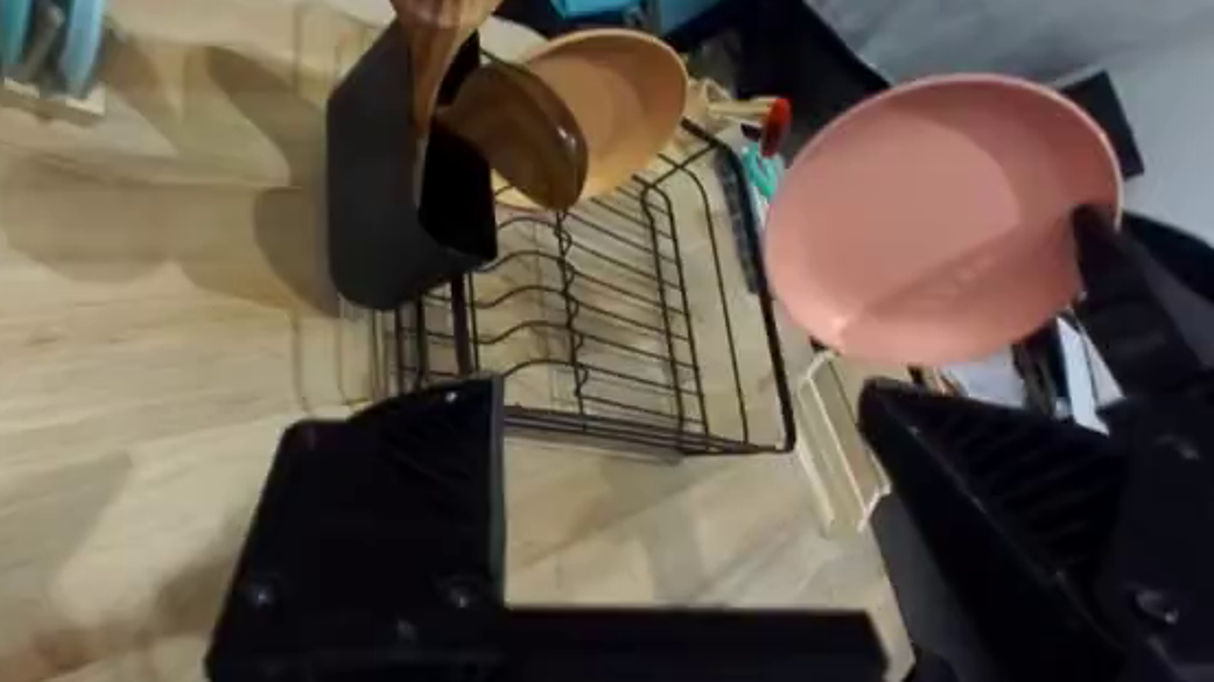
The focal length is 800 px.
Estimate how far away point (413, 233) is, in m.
0.39
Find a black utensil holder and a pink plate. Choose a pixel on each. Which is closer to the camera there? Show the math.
Black utensil holder: at (413, 233), depth ≈ 39.1 cm
Pink plate: at (919, 240), depth ≈ 44.9 cm
Comparison: 39.1 < 44.9
Answer: black utensil holder
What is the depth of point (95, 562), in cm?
35.8
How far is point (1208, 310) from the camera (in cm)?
36.0
